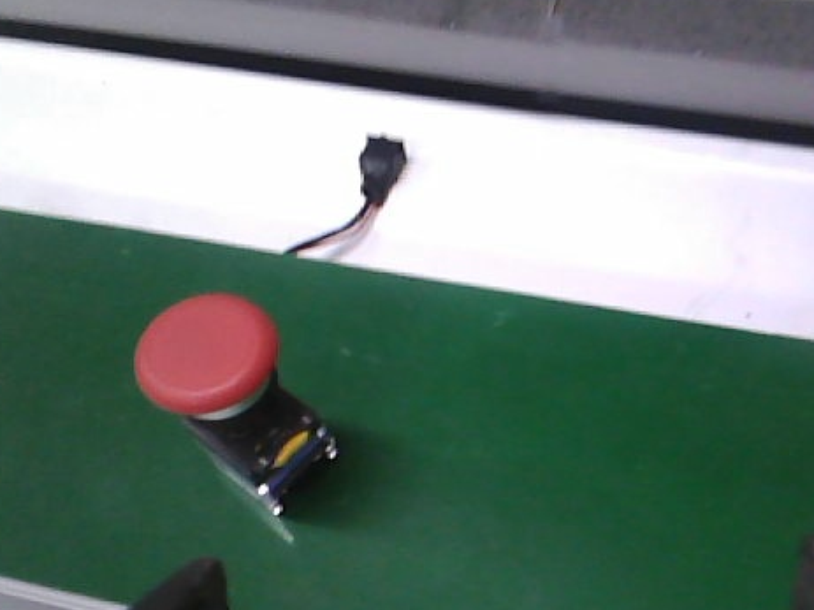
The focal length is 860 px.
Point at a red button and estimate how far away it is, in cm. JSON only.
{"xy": [204, 355], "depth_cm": 22.2}
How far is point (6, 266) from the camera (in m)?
0.352
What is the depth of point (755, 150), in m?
0.464
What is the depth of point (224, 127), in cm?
48.7
